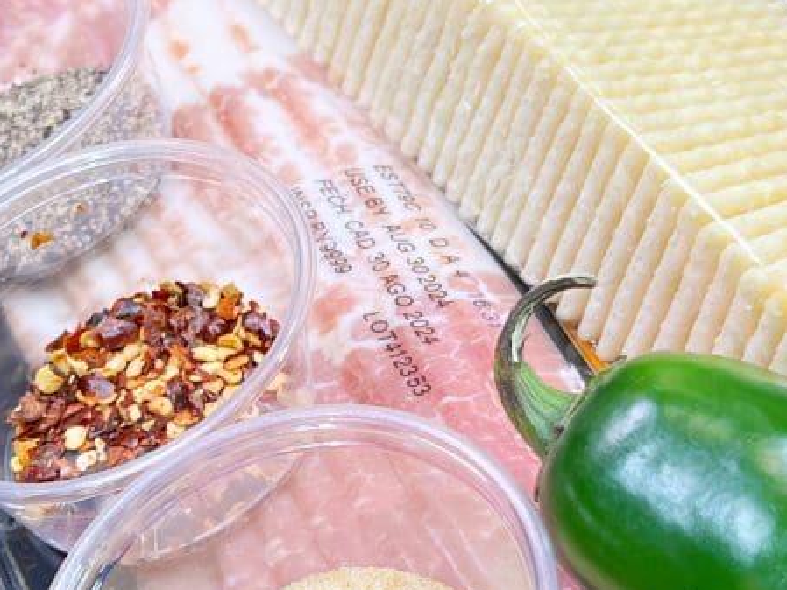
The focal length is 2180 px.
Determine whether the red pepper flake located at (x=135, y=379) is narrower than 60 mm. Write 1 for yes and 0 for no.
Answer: 1
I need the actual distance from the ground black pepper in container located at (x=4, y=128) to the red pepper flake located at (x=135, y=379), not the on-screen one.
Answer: Measured point to point, the ground black pepper in container located at (x=4, y=128) and the red pepper flake located at (x=135, y=379) are 64 mm apart.
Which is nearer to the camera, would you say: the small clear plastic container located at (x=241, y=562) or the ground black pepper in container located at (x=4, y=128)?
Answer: Between the small clear plastic container located at (x=241, y=562) and the ground black pepper in container located at (x=4, y=128), the one that comes first in depth is the small clear plastic container.
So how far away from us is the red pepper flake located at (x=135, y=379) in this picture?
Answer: In this image, the depth of the red pepper flake located at (x=135, y=379) is roughly 317 mm.
